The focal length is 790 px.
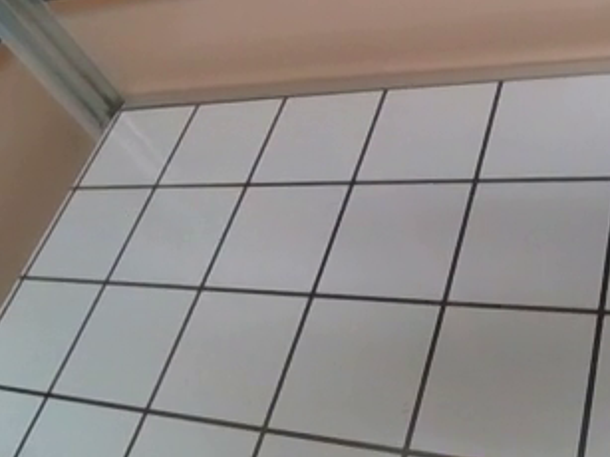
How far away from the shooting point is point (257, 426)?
51.2cm

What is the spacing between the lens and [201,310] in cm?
59.5

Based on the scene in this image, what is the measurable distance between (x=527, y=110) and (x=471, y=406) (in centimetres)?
23.4

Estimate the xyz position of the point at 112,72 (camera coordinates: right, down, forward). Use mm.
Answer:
(-199, -163, 833)

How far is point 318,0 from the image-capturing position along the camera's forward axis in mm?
647

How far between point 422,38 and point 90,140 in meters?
0.399

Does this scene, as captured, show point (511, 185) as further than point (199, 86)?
No

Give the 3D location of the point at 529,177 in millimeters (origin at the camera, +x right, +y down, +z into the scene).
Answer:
(155, -35, 531)

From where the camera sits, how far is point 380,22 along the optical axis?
0.640 metres

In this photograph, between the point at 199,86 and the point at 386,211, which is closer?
the point at 386,211

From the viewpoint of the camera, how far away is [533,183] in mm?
528

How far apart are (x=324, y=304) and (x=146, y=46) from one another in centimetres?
36.6

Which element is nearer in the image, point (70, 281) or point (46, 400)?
point (46, 400)

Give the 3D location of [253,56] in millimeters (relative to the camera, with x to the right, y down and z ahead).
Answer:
(-47, -160, 733)

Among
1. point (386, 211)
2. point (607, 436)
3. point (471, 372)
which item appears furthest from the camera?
point (386, 211)

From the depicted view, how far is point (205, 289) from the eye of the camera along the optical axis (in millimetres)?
607

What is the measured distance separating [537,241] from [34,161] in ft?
1.732

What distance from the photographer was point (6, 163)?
782 mm

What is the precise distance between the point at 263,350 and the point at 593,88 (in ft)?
0.988

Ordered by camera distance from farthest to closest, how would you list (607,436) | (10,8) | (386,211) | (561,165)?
(10,8) > (386,211) > (561,165) > (607,436)

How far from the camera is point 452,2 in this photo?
23.48 inches

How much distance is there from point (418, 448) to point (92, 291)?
329 mm

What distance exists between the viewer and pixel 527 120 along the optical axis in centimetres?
56.3
